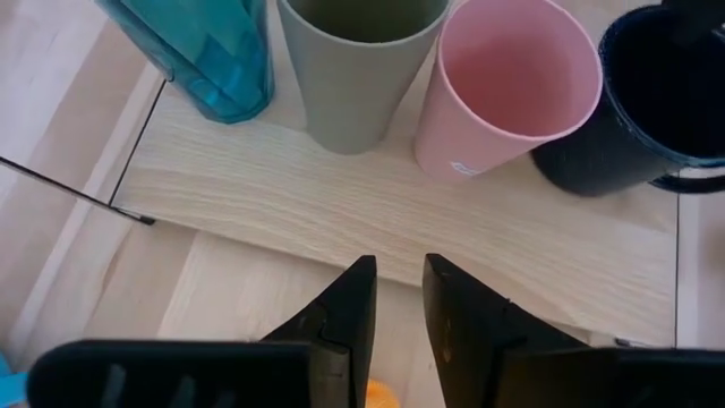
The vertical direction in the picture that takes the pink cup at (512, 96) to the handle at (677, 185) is down.
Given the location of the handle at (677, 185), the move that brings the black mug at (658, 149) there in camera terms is 6 cm right, 2 cm down and 6 cm forward.
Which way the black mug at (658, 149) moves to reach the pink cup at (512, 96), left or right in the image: left.
